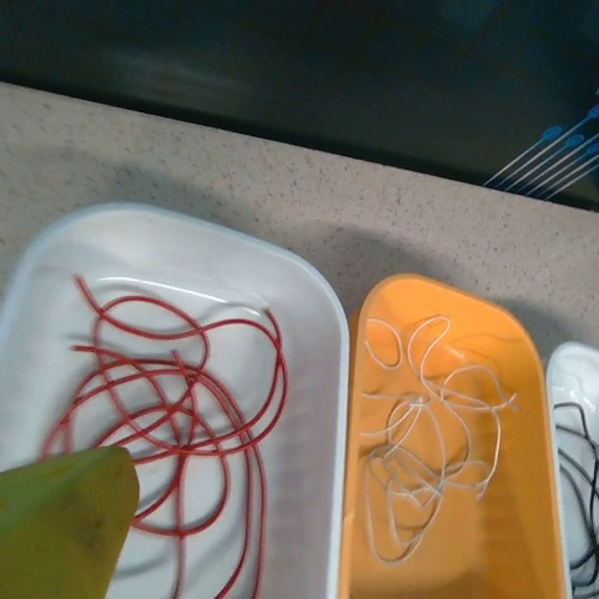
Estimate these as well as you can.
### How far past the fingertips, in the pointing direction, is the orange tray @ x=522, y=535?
Approx. 6.1 inches.

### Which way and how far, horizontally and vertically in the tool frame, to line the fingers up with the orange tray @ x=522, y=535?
4.1 inches to the right, 8.8 inches down.

